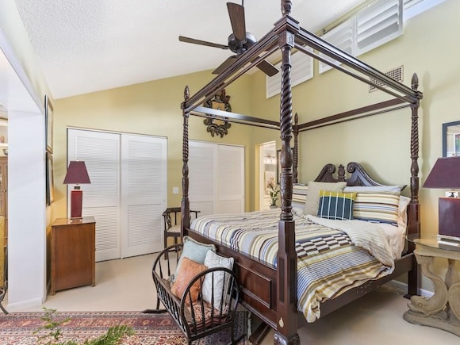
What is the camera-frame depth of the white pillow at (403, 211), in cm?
271.7
